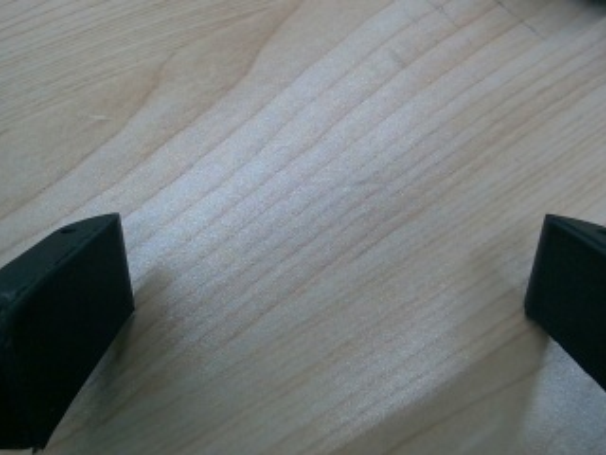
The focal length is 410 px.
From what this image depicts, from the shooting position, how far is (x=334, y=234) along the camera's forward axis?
0.103 m

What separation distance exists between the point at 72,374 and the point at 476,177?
10.2 cm

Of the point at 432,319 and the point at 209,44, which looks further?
the point at 209,44

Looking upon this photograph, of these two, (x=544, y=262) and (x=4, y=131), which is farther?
(x=4, y=131)

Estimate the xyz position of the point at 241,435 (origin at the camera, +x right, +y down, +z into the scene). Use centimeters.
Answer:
(-1.3, 4.3, 8.4)

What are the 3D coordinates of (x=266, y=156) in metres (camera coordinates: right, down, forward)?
(-0.010, -0.019, 0.112)

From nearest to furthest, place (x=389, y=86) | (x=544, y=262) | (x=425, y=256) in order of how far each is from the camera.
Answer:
(x=544, y=262)
(x=425, y=256)
(x=389, y=86)

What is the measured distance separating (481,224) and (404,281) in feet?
0.086

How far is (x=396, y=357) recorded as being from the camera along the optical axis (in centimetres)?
9.1

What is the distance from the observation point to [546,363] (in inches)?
3.60

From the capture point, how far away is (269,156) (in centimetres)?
11.2

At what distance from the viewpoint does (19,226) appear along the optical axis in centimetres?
10.2

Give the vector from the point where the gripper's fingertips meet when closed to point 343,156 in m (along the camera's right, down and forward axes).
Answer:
(0.003, -0.021, 0.001)

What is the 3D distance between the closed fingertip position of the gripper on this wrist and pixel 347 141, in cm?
2.7

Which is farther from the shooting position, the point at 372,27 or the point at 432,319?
the point at 372,27

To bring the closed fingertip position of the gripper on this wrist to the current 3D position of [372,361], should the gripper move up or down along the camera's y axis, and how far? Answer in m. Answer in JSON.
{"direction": "down", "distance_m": 0.027}

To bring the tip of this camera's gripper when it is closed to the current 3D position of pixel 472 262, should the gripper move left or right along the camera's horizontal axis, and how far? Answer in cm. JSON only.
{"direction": "right", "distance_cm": 3.3}

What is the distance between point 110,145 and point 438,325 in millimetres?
97

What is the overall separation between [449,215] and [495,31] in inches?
2.79

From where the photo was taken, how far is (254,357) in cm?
9.1

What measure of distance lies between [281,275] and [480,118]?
7.4cm

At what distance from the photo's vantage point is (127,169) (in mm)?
110

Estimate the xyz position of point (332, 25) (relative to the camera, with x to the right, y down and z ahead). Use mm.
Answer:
(9, -65, 133)

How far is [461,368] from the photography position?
0.091 m

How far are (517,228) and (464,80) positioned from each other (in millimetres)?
49

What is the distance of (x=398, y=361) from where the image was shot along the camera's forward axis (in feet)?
0.299

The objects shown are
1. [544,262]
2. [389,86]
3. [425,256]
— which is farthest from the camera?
[389,86]
